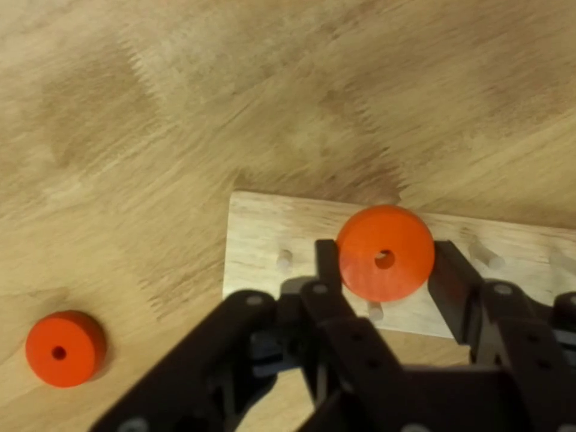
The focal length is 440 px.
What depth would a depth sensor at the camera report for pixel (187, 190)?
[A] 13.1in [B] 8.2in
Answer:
B
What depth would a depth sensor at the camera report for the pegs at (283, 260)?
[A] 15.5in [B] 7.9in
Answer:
B
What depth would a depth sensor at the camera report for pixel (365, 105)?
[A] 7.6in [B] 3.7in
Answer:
A
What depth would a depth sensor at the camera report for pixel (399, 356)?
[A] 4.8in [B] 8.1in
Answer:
B
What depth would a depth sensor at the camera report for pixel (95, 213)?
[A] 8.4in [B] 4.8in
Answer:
A
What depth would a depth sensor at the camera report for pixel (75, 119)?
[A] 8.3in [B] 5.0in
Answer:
A
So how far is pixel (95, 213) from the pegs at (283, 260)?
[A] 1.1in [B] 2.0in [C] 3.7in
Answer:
C
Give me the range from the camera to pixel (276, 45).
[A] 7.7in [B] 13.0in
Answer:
A
